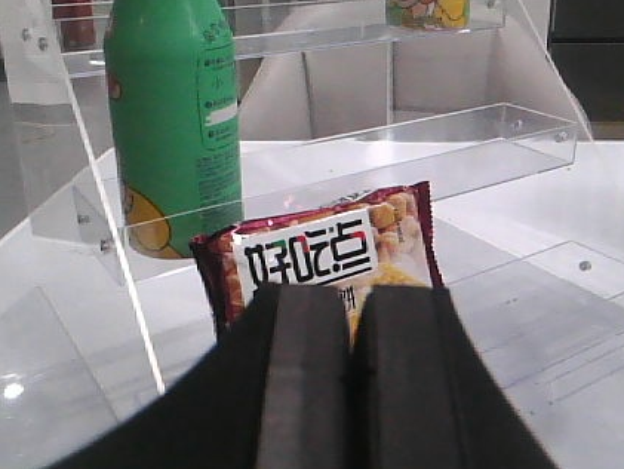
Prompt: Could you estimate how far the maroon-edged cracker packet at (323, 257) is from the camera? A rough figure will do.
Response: About 38 centimeters.

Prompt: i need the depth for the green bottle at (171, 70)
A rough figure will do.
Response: About 35 centimeters.

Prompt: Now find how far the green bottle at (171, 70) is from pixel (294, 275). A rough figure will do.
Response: About 12 centimeters.

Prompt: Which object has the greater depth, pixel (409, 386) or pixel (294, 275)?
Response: Pixel (294, 275).

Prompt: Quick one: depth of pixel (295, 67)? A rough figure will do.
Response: About 103 centimeters.

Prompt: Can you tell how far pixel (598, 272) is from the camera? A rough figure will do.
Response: About 58 centimeters.

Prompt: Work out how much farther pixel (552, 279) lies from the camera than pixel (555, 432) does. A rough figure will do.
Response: About 16 centimeters.

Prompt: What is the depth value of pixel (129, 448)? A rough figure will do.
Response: About 7 centimeters.

